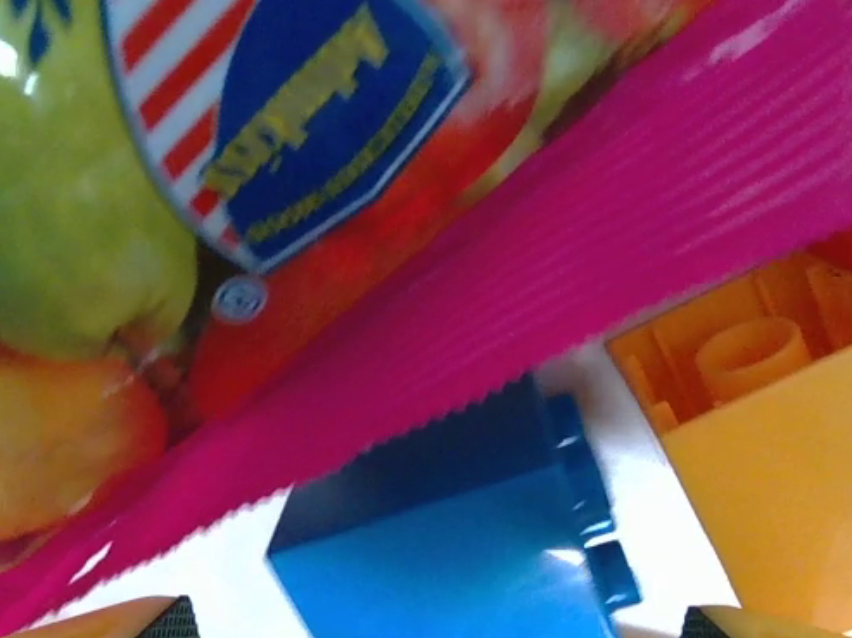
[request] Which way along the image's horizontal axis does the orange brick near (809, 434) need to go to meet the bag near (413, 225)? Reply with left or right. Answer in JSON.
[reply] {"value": "left"}
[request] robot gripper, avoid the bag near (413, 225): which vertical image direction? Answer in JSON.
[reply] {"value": "down"}
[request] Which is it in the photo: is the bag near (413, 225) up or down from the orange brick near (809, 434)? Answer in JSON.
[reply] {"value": "up"}
